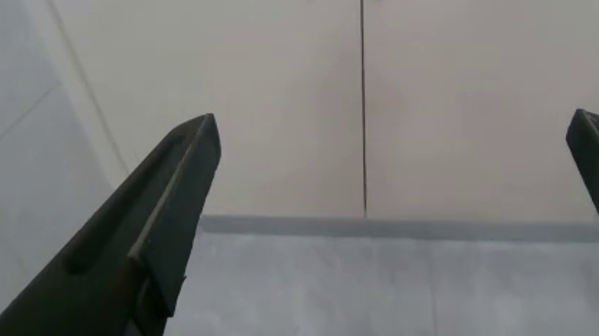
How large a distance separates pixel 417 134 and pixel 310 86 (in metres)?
0.186

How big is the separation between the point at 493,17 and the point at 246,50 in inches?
13.44

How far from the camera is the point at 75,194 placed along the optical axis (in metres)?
0.799

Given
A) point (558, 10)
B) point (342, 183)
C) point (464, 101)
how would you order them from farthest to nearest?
1. point (342, 183)
2. point (464, 101)
3. point (558, 10)

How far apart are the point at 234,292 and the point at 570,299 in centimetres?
64.3

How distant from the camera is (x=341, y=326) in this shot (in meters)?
0.856

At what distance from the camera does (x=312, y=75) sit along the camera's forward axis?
681mm

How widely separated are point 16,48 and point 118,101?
150 millimetres

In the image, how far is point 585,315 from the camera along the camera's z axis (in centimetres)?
79.7

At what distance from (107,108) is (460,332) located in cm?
70.7

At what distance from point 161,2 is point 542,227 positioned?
0.800 m

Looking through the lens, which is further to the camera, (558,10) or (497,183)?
(497,183)

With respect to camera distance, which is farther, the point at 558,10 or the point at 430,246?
the point at 430,246

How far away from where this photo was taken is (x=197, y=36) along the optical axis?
2.177 feet

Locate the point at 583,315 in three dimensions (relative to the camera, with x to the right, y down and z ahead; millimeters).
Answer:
(519, 272, 797)

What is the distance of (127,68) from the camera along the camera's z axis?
718mm

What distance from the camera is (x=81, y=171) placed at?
0.807m

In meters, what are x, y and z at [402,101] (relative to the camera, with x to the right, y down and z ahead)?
(0.156, -0.101, 0.689)

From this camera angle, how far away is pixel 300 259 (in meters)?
0.977

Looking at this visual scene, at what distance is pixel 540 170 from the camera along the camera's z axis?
0.743 meters

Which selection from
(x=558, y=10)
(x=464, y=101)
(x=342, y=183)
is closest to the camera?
(x=558, y=10)

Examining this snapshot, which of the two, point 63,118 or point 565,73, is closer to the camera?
point 565,73

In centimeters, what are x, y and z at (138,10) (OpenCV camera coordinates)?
(-21.5, -21.2, 65.0)
